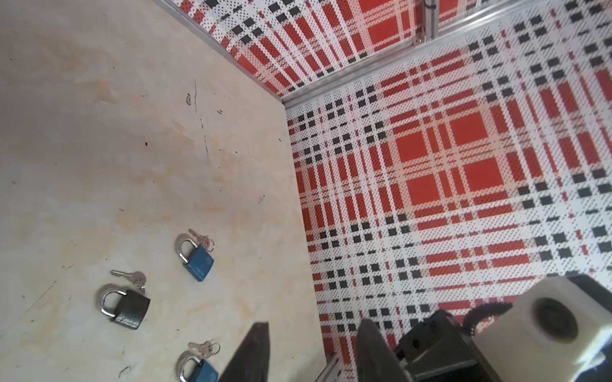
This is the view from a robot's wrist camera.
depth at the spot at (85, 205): 0.290m
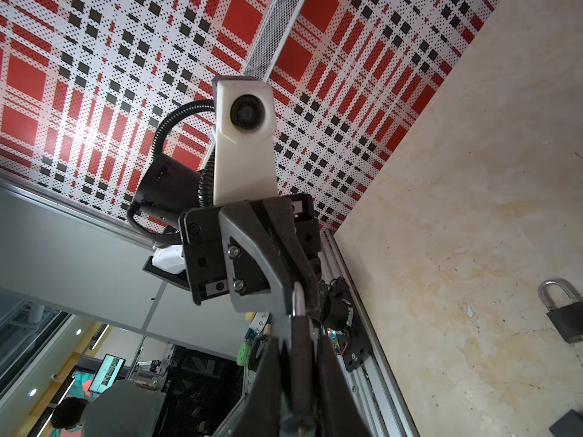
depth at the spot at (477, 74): 0.503m
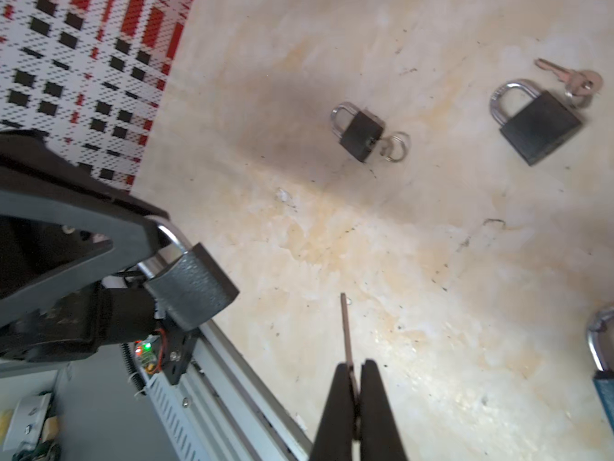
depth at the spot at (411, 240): 0.214m
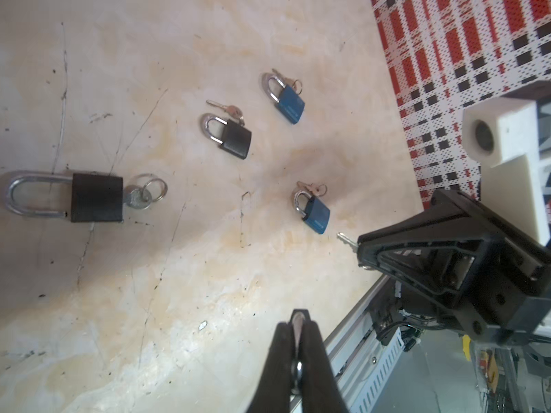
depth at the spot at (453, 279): 0.155m
